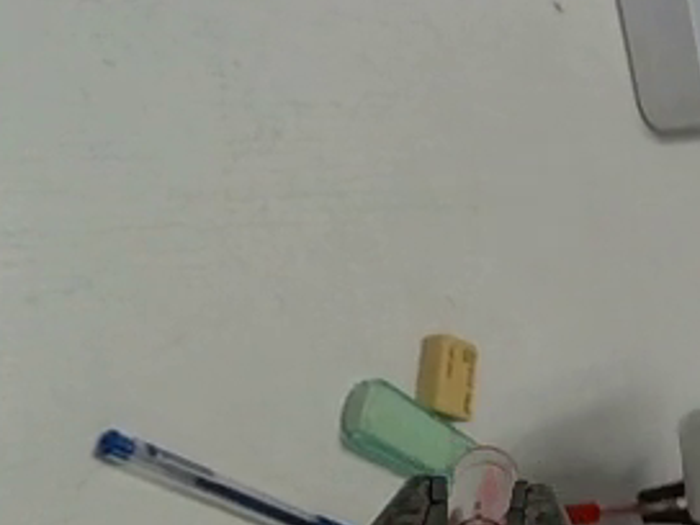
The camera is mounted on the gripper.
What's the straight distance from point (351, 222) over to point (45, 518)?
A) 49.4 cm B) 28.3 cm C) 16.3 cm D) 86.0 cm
C

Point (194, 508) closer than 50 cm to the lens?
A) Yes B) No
A

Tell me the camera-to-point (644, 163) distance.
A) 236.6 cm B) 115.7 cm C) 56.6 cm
C

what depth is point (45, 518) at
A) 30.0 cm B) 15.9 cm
A

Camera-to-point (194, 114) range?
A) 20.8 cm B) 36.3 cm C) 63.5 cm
B

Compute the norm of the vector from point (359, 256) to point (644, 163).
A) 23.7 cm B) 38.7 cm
A

